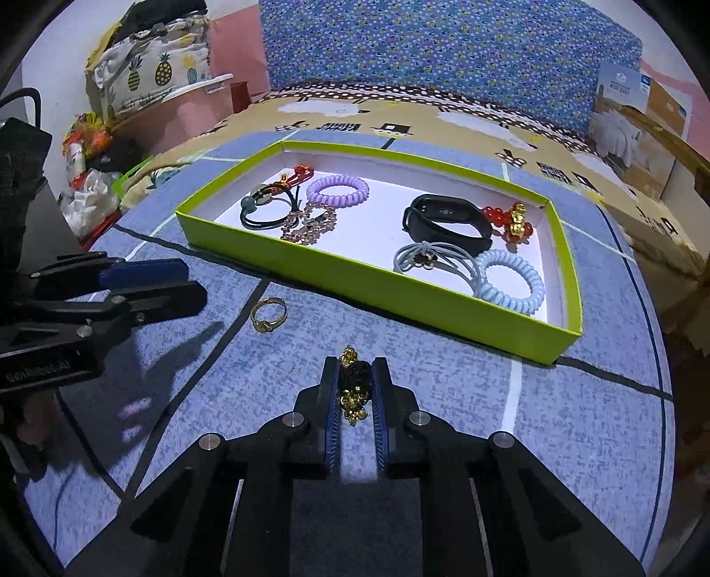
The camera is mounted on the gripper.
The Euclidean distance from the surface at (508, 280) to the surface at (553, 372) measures 7.0cm.
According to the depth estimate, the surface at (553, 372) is 12.0cm from the camera.
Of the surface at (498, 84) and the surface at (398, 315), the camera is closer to the surface at (398, 315).
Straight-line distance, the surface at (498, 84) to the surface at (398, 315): 136.3cm.
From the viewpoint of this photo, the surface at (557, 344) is 10.9cm away.
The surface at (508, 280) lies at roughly 16.4cm from the camera.
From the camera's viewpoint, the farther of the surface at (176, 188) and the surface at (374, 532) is the surface at (176, 188).
